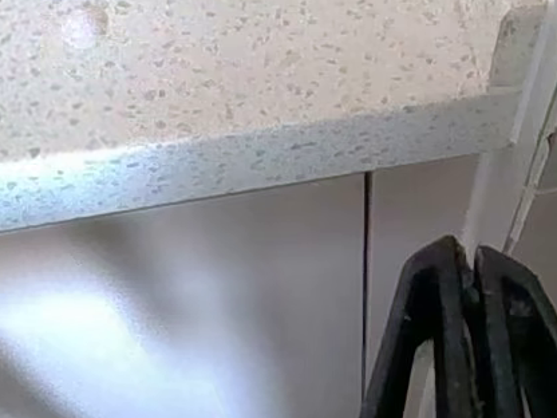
The image puts the point at [147, 152] at a depth of 326 millimetres.
The image puts the point at [178, 261] at a depth of 446 millimetres.
The image puts the point at [386, 30] at a depth of 340 millimetres.
The image puts the point at [534, 90] at a depth of 325 millimetres.
The image puts the point at [297, 227] at a depth of 436 millimetres.
The image puts the point at [498, 126] at a depth of 345 millimetres.
By my estimate, the point at [42, 350] is 530 millimetres from the camera.
